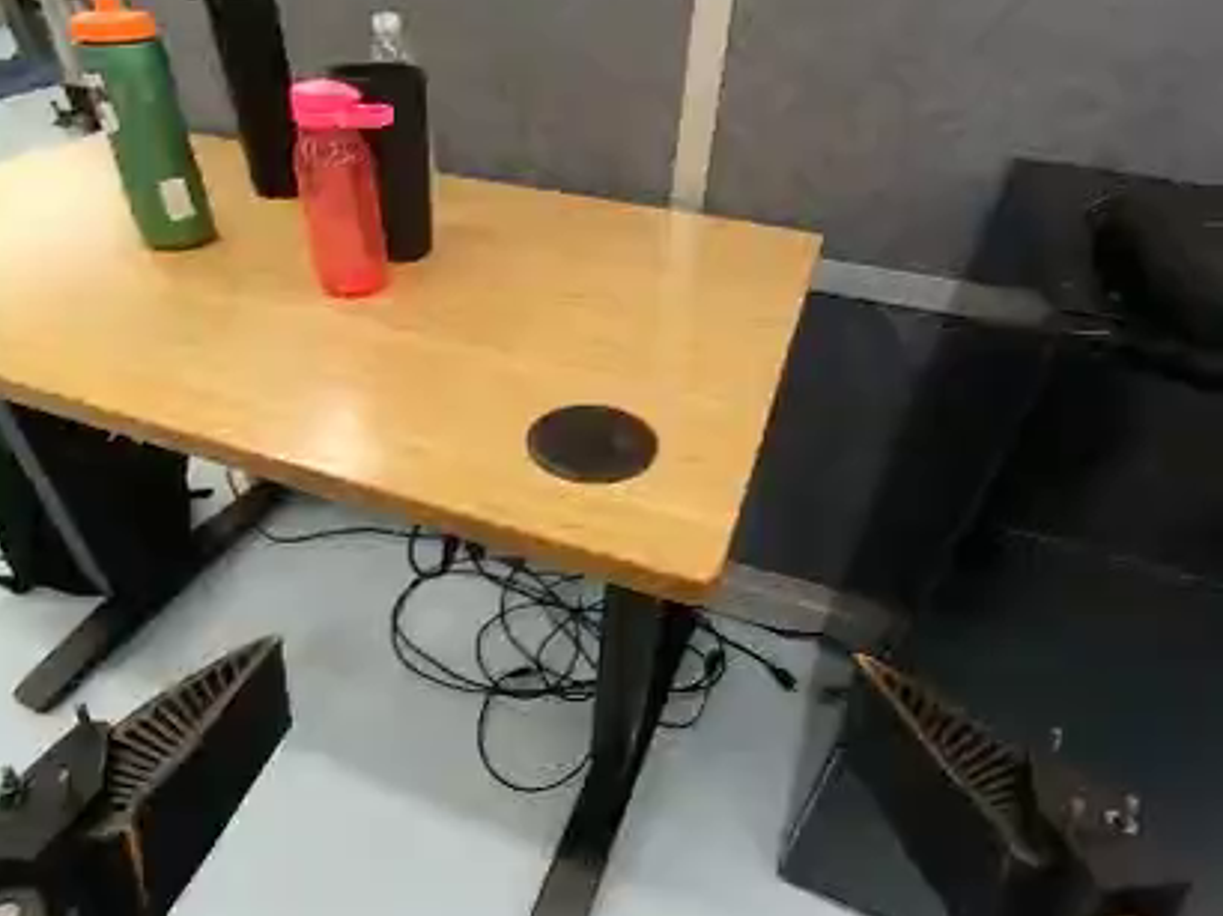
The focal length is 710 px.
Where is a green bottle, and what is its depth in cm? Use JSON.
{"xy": [150, 135], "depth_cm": 67.5}
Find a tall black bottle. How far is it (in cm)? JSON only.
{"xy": [252, 79], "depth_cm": 79.1}
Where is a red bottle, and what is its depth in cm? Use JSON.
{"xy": [338, 204], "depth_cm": 62.4}
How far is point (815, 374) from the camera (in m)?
0.971
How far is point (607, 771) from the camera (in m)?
0.925
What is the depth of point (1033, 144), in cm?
74.0
